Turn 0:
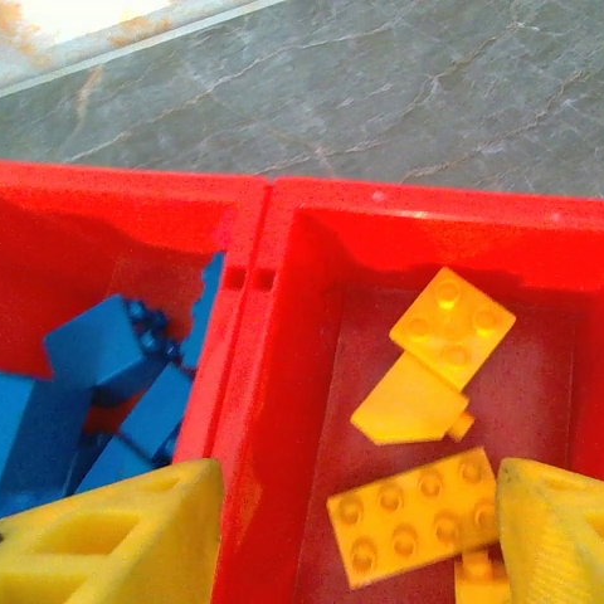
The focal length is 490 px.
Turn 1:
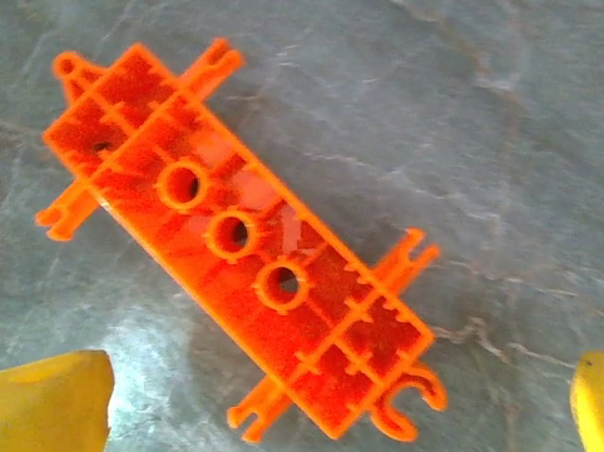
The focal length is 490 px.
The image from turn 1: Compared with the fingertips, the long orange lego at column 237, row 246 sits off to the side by 2.5 cm to the left.
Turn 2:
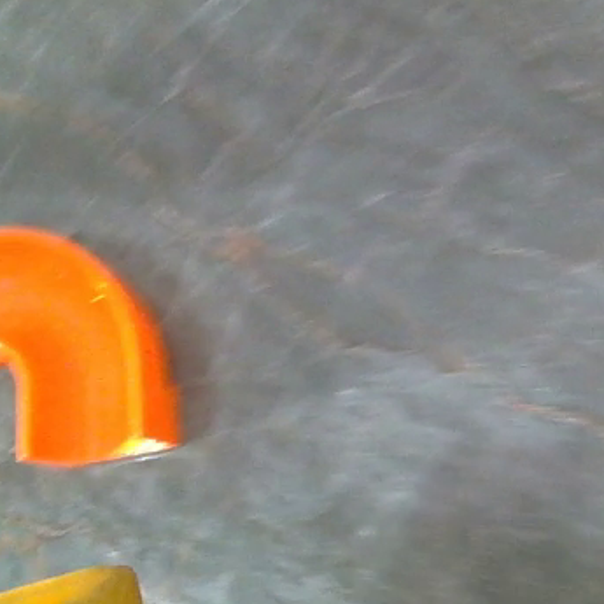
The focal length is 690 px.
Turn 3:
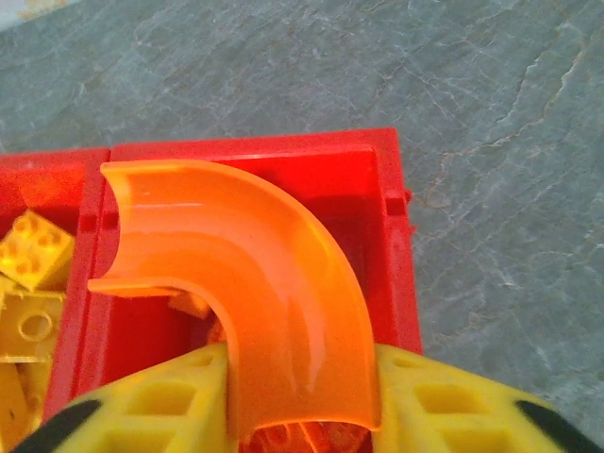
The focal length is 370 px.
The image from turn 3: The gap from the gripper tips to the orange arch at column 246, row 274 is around 2.7 cm.
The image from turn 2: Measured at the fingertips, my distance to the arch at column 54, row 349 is 12.4 cm.
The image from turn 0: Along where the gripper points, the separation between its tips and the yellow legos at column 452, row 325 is 8.0 cm.
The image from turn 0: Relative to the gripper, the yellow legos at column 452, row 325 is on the right.
